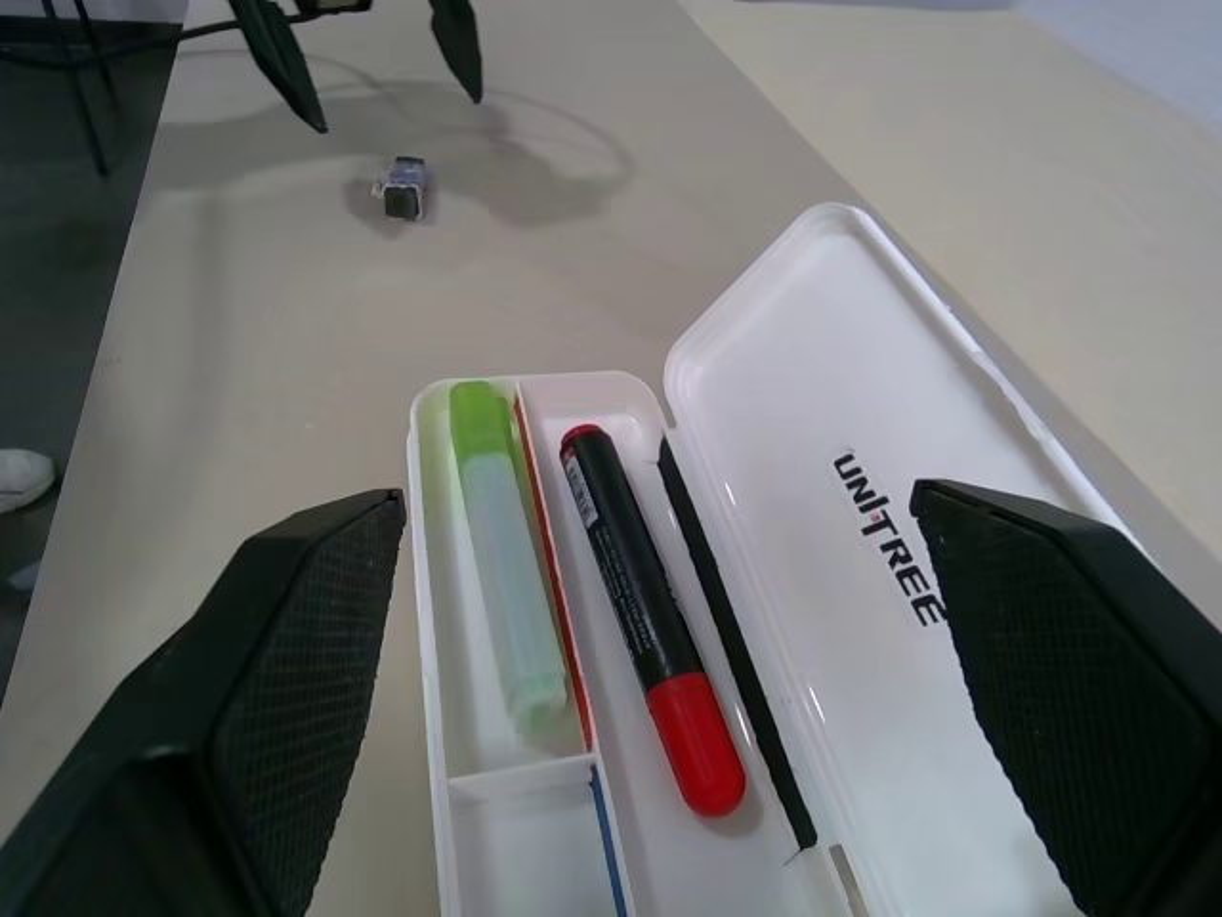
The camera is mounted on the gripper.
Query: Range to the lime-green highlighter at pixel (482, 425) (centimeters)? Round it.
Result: about 25 cm
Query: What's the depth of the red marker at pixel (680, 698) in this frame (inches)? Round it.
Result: about 8 in
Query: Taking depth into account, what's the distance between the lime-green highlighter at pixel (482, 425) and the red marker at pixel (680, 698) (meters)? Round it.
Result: about 0.11 m
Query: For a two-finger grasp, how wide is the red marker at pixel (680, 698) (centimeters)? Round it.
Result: about 2 cm
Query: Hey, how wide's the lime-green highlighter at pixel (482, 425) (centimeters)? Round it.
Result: about 2 cm
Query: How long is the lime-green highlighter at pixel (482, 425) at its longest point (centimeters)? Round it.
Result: about 11 cm
